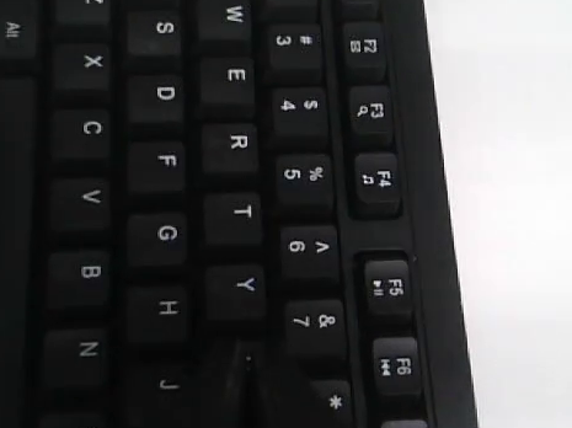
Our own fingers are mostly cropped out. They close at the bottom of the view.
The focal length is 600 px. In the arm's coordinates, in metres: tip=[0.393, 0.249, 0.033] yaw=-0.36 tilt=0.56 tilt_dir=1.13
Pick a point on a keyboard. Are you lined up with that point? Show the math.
Keyboard: pixel (155, 165)
Where the gripper would land: (240, 407)
Gap right in the image ≈ -0.023 m
Gap up in the image ≈ 0.060 m
Image right, in the arm's axes = (cos(yaw), sin(yaw)) = (cos(-0.36), sin(-0.36)) = (0.936, -0.352)
Image up, in the arm's axes = (-sin(yaw), cos(yaw)) = (0.352, 0.936)
Move = gap right × image right + gap up × image up = -0.023 × (0.936, -0.352) + 0.060 × (0.352, 0.936) = (0.000, 0.064) m
Goal = tip + move = (0.393, 0.249) + (0.000, 0.064) = (0.393, 0.313) m
Distance to move = √(0.000² + 0.064²) = 0.064 m
Lined up (within 0.02 m)? 0.064 ≥ 0.02, so no
